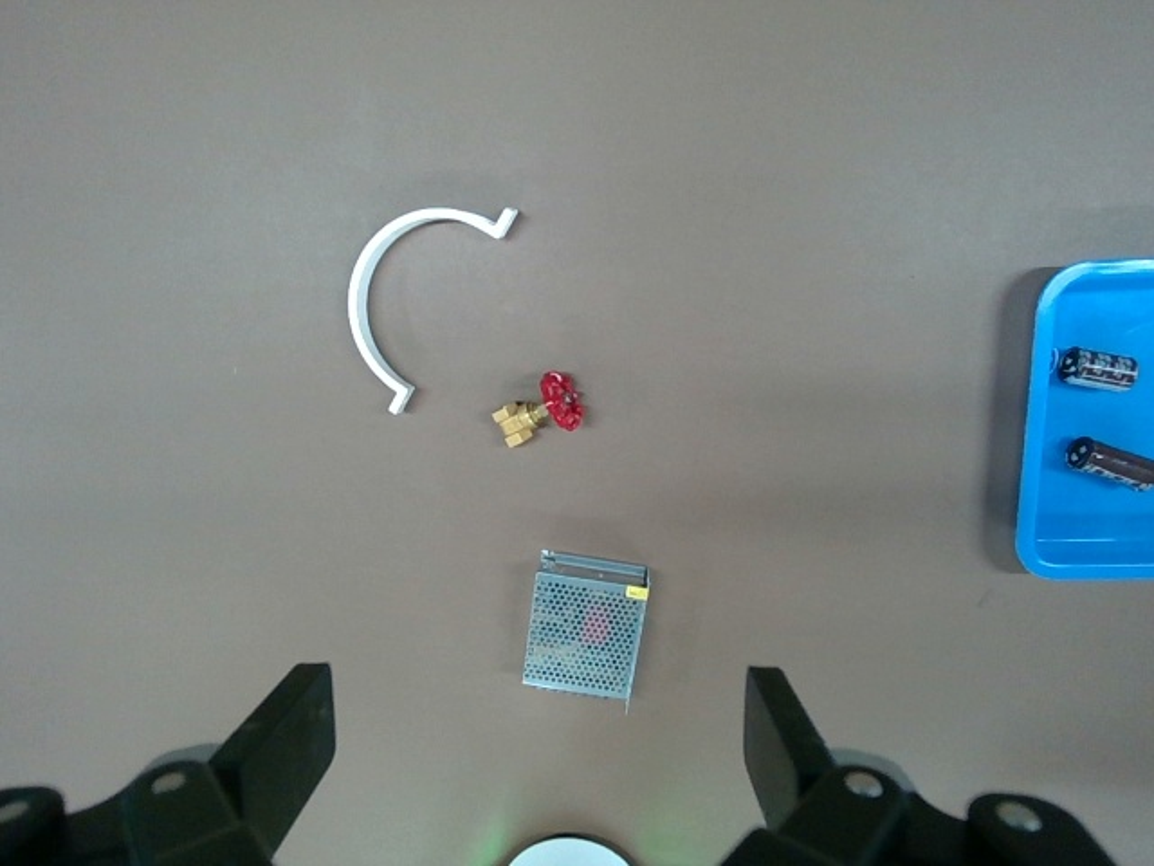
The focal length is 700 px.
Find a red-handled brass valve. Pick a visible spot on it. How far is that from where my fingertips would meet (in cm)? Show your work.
Where the fingertips would meet: at (538, 705), depth ≈ 16.4 cm
Red-handled brass valve: at (518, 419), depth ≈ 59.6 cm
Ahead = object depth − fingertip depth = 59.6 − 16.4 = 43.2 cm
Right of the fingertips ≈ -4.4 cm
Down from the fingertips ≈ -8.0 cm
Total distance = √(ahead² + right² + down²) = √(43.2² + (-4.4)² + (-8.0)²) = 44.2 cm
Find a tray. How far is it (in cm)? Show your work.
Position in the image: (1084, 524)
Edge pixels: (1084, 264), (1084, 578)
Size in pixels = 578 − 264 = 314 px
Physical size ≈ 26.1 cm
Depth = focal length × physical size ÷ size in pixels = 700 × 26.1 ÷ 314 = 58.2 cm
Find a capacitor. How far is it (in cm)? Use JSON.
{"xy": [1088, 455], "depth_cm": 57.2}
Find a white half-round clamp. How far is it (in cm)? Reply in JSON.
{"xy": [374, 251], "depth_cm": 58.0}
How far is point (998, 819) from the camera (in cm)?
9.5
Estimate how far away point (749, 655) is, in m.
0.651
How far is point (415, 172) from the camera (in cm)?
58.2
